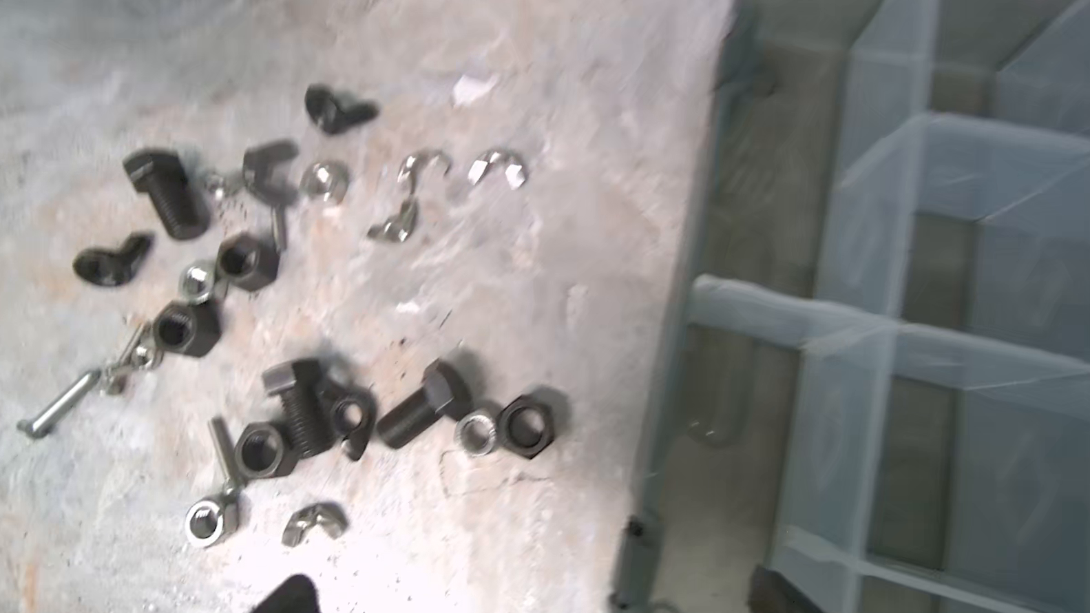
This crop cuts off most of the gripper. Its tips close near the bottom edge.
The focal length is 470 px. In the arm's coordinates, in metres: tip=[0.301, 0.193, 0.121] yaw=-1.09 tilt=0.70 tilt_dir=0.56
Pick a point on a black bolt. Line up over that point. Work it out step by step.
Black bolt: at (155, 171)
Spot straight below the gripper: (534, 525)
Error right in the image ≈ -0.192 m
Error up in the image ≈ 0.158 m
Image right, in the arm's axes = (cos(yaw), sin(yaw)) = (cos(-1.09), sin(-1.09)) = (0.462, -0.887)
Image up, in the arm's axes = (-sin(yaw), cos(yaw)) = (0.887, 0.462)
Move = error right · image right + error up · image up = -0.192 · (0.462, -0.887) + 0.158 · (0.887, 0.462) = (0.051, 0.243) m
Goal = tip + move = (0.301, 0.193) + (0.051, 0.243) = (0.352, 0.436) m
Length of the move = √(0.051² + 0.243²) = 0.248 m
Lined up to begin with (within 0.02 m)? 0.248 ≥ 0.02, so no
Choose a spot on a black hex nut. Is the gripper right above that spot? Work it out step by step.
Black hex nut: at (186, 326)
Spot straight below the gripper: (534, 525)
Error right in the image ≈ -0.173 m
Error up in the image ≈ 0.085 m
Image right, in the arm's axes = (cos(yaw), sin(yaw)) = (cos(-1.09), sin(-1.09)) = (0.462, -0.887)
Image up, in the arm's axes = (-sin(yaw), cos(yaw)) = (0.887, 0.462)
Move = error right · image right + error up · image up = -0.173 · (0.462, -0.887) + 0.085 · (0.887, 0.462) = (-0.005, 0.193) m
Goal = tip + move = (0.301, 0.193) + (-0.005, 0.193) = (0.296, 0.386) m
Length of the move = √((-0.005)² + 0.193²) = 0.193 m
Lined up (within 0.02 m)? 0.193 ≥ 0.02, so no
